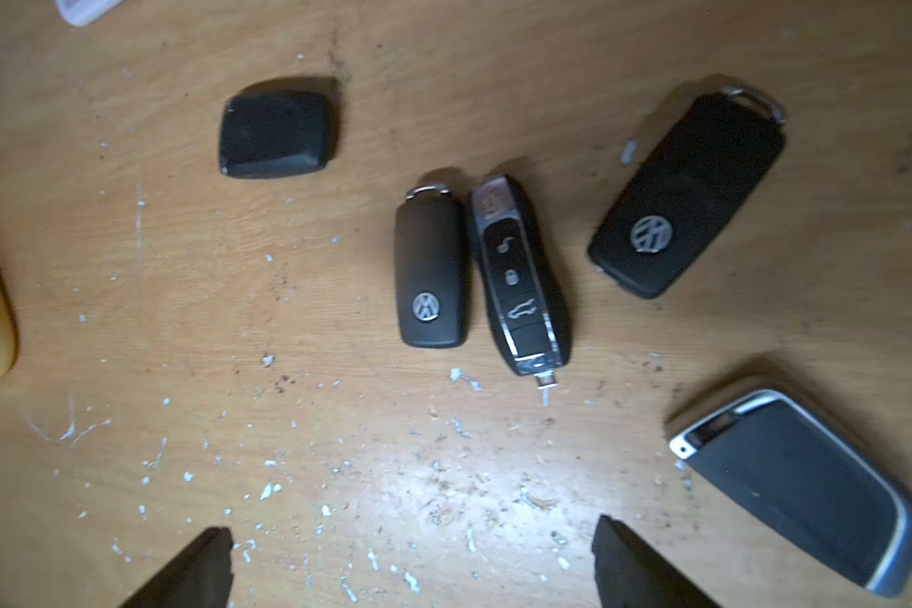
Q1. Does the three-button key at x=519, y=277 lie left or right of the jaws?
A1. right

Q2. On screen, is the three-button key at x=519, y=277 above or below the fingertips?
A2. above

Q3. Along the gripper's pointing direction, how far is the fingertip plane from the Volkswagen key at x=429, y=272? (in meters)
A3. 0.099 m

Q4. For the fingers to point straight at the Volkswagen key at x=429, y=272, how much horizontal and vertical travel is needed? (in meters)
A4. 0.010 m to the right, 0.032 m up

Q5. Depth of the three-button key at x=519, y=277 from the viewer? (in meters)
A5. 0.152 m

